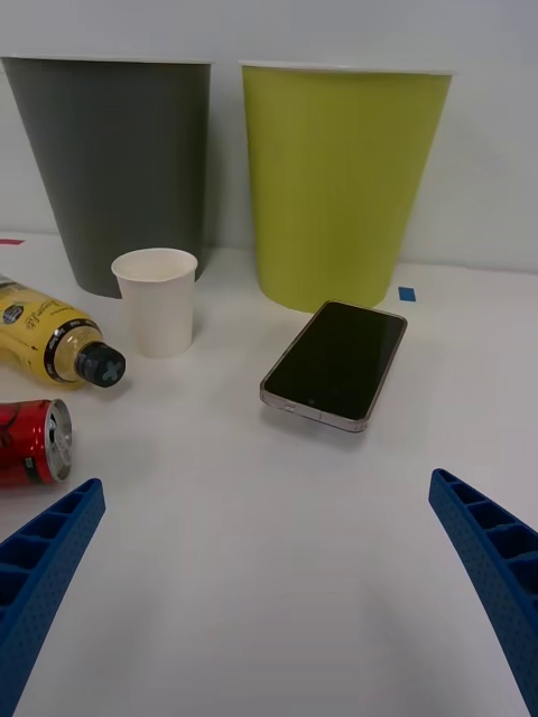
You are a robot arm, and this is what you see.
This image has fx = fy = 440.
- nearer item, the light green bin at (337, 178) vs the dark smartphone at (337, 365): dark smartphone
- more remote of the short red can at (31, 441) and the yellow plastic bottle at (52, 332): yellow plastic bottle
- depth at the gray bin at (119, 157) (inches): 16
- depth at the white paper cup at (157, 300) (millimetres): 361
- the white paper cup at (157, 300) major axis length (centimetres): 10
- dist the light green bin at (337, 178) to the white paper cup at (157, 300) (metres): 0.19
